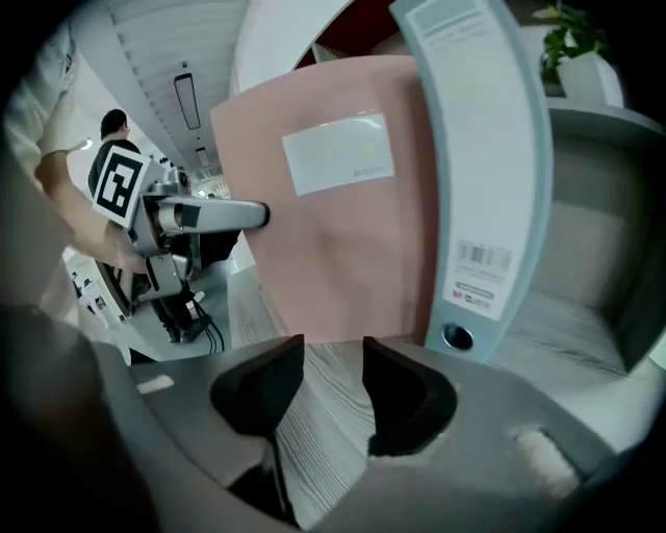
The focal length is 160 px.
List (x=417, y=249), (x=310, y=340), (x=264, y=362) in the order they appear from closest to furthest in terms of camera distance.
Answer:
(x=264, y=362), (x=417, y=249), (x=310, y=340)

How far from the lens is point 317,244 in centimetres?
14.9

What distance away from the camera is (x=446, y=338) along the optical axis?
0.109m

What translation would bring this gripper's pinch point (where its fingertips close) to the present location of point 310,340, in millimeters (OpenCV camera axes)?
(-27, 65, 111)

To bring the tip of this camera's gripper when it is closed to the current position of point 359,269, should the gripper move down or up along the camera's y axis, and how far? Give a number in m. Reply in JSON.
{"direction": "up", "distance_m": 0.046}

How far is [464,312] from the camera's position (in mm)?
90

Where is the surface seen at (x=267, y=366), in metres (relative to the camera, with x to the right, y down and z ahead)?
(-0.030, 0.048, 0.060)

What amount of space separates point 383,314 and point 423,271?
0.231ft

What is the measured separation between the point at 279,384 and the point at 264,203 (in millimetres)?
143

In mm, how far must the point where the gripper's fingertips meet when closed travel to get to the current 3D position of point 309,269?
73

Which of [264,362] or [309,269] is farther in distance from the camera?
[309,269]

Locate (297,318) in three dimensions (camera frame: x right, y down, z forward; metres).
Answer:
(-0.048, 0.074, 0.197)

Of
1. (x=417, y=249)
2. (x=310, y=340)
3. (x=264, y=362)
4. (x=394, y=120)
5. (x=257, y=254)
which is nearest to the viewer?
(x=264, y=362)

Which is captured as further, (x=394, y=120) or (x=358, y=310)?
(x=358, y=310)

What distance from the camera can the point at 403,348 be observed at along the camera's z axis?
7.5 cm

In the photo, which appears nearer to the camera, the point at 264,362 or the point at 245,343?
the point at 264,362

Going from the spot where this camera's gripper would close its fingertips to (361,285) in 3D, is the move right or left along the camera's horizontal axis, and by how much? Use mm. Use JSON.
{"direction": "right", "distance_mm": 36}

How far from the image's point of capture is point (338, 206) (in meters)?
0.133

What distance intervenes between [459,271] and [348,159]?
0.384ft

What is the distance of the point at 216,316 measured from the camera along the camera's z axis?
1.073 metres

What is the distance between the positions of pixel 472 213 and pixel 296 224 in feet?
0.441

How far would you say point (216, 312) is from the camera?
3.694 ft

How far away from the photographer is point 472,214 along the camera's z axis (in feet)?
0.220

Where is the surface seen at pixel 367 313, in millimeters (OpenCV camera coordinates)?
(41, 63, 182)

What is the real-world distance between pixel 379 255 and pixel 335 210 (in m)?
0.059

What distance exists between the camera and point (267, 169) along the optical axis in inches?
4.88

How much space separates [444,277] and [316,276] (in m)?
0.117
